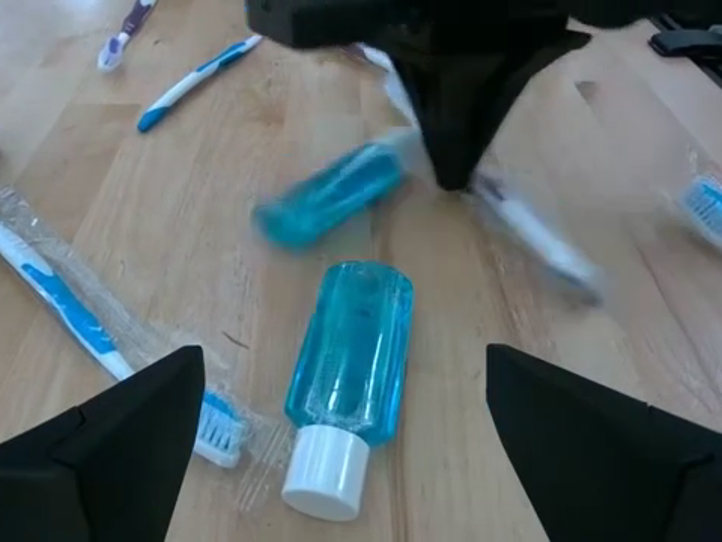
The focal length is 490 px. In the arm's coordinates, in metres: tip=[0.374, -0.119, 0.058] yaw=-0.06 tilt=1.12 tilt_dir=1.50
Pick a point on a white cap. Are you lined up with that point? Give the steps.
White cap: pixel (330, 456)
Going straight down, the gripper lands at: (328, 445)
Error right in the picture ~ 0.001 m
Error up in the picture ~ -0.003 m
Picture right, in the arm's axes = (cos(yaw), sin(yaw)) = (cos(-0.06), sin(-0.06)) = (0.998, -0.060)
Picture up, in the arm's axes = (-sin(yaw), cos(yaw)) = (0.060, 0.998)
Move = error right * picture right + error up * picture up = 0.001 * (0.998, -0.060) + (-0.003) * (0.060, 0.998) = (0.001, -0.003) m
New position = tip + move = (0.374, -0.119) + (0.001, -0.003) = (0.375, -0.122) m
Distance to move = sqrt(0.001**2 + (-0.003)**2) = 0.003 m
Lined up (within 0.02 m)? 0.003 < 0.02, so yes
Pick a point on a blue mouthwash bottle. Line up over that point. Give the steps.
Blue mouthwash bottle: pixel (343, 399)
Going straight down, the gripper lands at: (328, 445)
Error right in the picture ~ 0.006 m
Error up in the picture ~ 0.015 m
Picture right, in the arm's axes = (cos(yaw), sin(yaw)) = (cos(-0.06), sin(-0.06)) = (0.998, -0.060)
Picture up, in the arm's axes = (-sin(yaw), cos(yaw)) = (0.060, 0.998)
Move = error right * picture right + error up * picture up = 0.006 * (0.998, -0.060) + 0.015 * (0.060, 0.998) = (0.007, 0.015) m
New position = tip + move = (0.374, -0.119) + (0.007, 0.015) = (0.381, -0.104) m
Distance to move = sqrt(0.007**2 + 0.015**2) = 0.017 m
Lined up to begin with (within 0.02 m)? 0.017 < 0.02, so yes
